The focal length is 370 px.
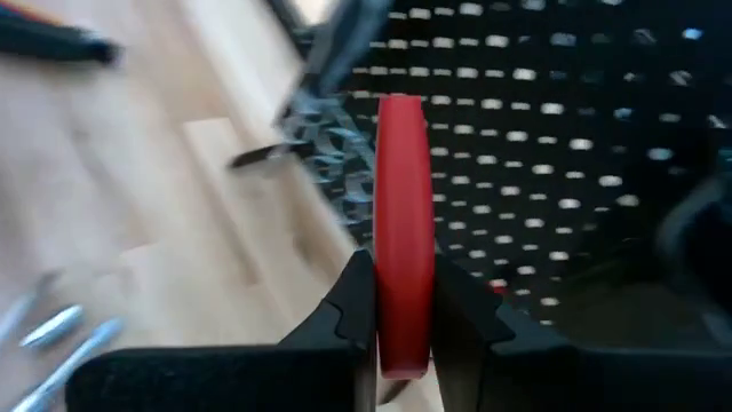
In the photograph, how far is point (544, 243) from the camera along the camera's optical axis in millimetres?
240

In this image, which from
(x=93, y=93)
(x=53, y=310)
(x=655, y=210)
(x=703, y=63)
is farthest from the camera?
(x=93, y=93)

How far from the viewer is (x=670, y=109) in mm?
178

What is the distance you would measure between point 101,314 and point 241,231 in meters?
0.120

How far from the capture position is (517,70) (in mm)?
212

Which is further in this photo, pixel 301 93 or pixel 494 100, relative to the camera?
pixel 301 93

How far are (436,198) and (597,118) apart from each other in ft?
0.382

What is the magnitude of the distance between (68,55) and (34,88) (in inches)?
1.54

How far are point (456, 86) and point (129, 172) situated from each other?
0.273 m

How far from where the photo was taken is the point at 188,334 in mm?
273

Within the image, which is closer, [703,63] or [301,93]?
[703,63]

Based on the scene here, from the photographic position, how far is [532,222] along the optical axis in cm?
24.1

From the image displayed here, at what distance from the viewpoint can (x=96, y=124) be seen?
0.315 metres

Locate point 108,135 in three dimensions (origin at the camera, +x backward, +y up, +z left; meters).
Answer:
(-0.315, 0.061, 0.226)

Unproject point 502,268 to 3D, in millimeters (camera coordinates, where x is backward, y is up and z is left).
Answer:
(-266, -44, -94)

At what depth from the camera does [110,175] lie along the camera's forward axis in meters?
0.300

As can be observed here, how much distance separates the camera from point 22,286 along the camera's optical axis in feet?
0.783

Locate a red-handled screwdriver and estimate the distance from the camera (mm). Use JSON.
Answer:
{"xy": [403, 206], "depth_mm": 90}
